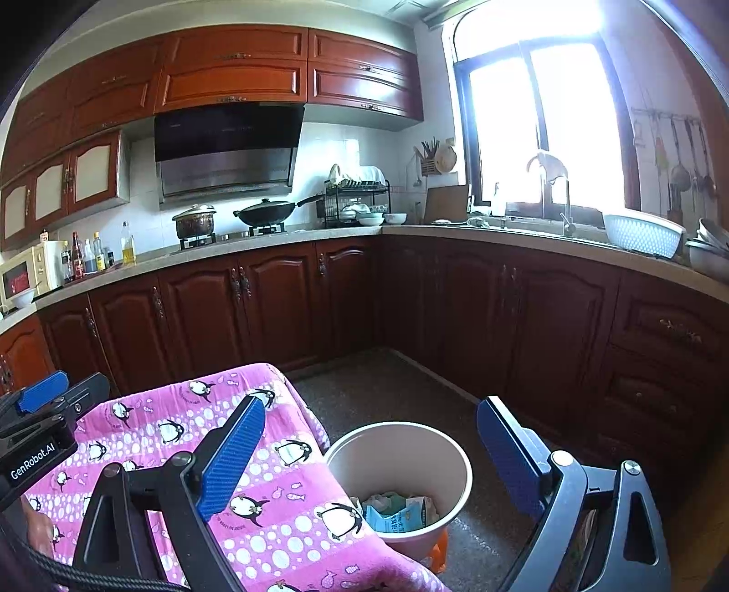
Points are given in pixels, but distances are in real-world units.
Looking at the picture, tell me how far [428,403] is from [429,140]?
5.741ft

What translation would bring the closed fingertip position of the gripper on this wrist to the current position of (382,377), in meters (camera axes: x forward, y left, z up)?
(1.416, -0.083, -0.265)

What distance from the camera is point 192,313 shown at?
3.732ft

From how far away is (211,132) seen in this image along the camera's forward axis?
3.740 feet

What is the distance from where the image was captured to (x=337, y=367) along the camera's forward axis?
1653mm

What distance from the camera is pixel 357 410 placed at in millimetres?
1296

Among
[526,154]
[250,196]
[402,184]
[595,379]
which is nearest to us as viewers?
[595,379]

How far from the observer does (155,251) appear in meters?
1.33

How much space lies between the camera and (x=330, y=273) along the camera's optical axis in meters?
1.46

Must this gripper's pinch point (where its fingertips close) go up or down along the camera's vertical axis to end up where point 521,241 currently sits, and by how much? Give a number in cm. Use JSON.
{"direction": "up", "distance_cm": 31.6}

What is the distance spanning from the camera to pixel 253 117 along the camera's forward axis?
3.937 feet

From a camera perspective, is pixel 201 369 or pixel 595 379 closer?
pixel 595 379

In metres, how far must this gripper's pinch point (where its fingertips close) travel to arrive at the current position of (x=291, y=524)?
0.26

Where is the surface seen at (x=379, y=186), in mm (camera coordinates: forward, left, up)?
(1831, -92, 970)

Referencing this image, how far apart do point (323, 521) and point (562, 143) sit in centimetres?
181.2

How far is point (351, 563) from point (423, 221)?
6.764 feet

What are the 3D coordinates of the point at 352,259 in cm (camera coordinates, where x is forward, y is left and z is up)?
(150.8, 7.9, 35.0)

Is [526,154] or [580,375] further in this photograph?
[526,154]

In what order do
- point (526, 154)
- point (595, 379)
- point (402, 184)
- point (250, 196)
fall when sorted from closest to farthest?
point (595, 379) < point (526, 154) < point (250, 196) < point (402, 184)

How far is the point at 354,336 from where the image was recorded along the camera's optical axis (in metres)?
1.67

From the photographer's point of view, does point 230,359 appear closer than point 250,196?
Yes

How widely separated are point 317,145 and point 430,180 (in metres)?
0.85

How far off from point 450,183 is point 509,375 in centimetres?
133.6

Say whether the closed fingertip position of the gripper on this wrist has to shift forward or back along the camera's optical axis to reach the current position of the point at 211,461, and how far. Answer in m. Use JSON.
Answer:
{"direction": "back", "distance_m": 0.058}

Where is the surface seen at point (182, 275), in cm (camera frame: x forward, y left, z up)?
(106.6, 83.6, 21.9)

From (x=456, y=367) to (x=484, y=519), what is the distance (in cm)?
73.6

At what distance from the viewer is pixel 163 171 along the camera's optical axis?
114.1cm
